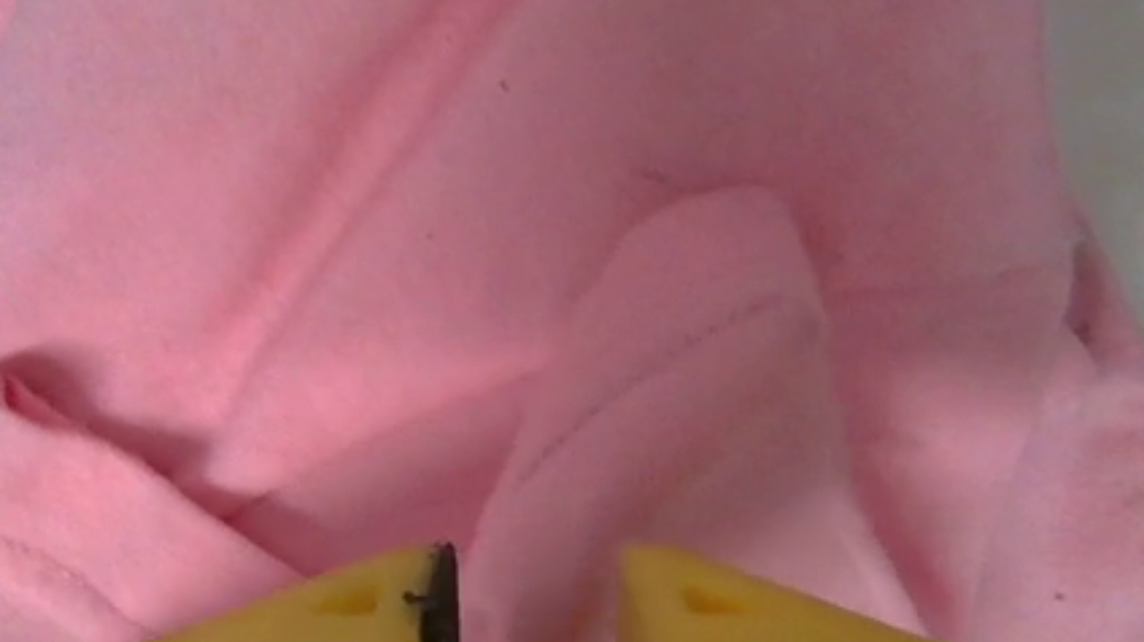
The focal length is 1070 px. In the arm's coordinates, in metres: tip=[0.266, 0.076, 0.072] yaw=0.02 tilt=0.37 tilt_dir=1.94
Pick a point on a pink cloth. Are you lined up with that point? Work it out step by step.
Pink cloth: at (508, 147)
Where the gripper would land: (558, 511)
Gap right in the image ≈ -0.008 m
Gap up in the image ≈ 0.038 m
Image right, in the arm's axes = (cos(yaw), sin(yaw)) = (cos(0.02), sin(0.02)) = (1.000, 0.020)
Image up, in the arm's axes = (-sin(yaw), cos(yaw)) = (-0.020, 1.000)
Move = gap right × image right + gap up × image up = -0.008 × (1.000, 0.020) + 0.038 × (-0.020, 1.000) = (-0.009, 0.038) m
Goal = tip + move = (0.266, 0.076) + (-0.009, 0.038) = (0.257, 0.114) m
Distance to move = √((-0.009)² + 0.038²) = 0.039 m
Lined up (within 0.02 m)? 0.039 ≥ 0.02, so no
